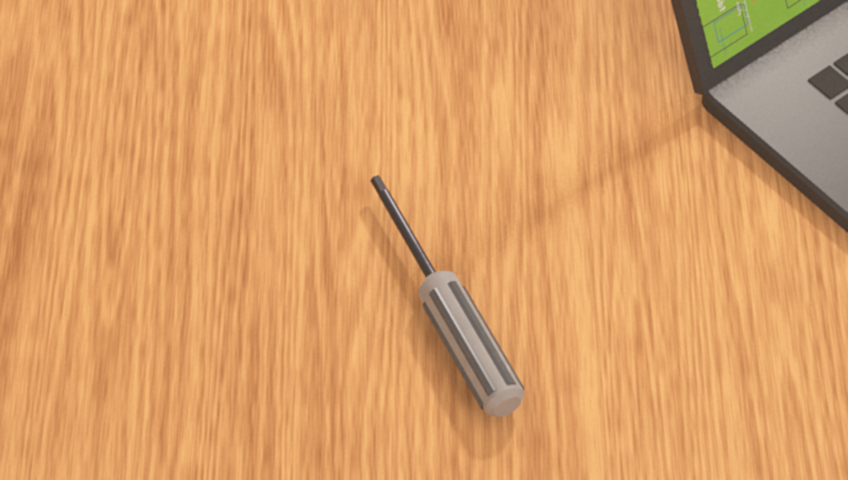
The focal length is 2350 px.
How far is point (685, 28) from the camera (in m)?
1.168
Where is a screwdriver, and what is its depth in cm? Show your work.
Pixel: (460, 325)
Edges: (423, 305), (460, 283)
Apparent span = sqrt((460 - 423)**2 + (305 - 283)**2) = 43 px
Physical span ~ 2.0 cm
Distance from the camera = focal length * physical span / apparent span = 2350 * 2.0 / 43 = 109.3 cm
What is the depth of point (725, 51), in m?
1.185
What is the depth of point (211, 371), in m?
1.076
